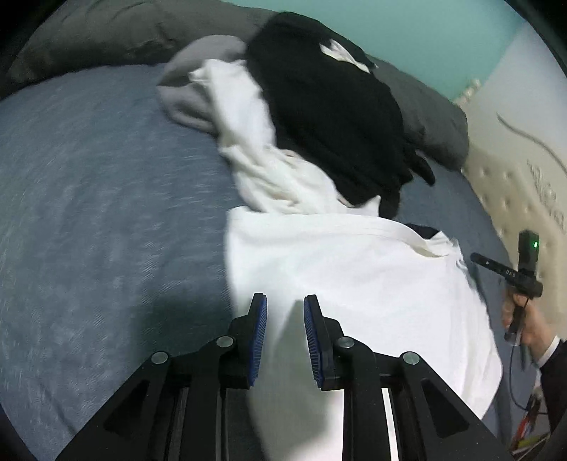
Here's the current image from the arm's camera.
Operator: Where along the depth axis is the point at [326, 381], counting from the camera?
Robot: Close to 63 mm.
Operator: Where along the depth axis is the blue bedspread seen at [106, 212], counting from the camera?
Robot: Close to 127 mm.
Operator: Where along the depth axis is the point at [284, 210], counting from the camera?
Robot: Close to 183 mm.
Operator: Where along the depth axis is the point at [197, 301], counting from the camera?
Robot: Close to 128 mm.
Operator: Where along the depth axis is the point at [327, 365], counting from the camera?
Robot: Close to 69 mm.
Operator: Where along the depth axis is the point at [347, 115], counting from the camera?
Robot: Close to 228 mm.
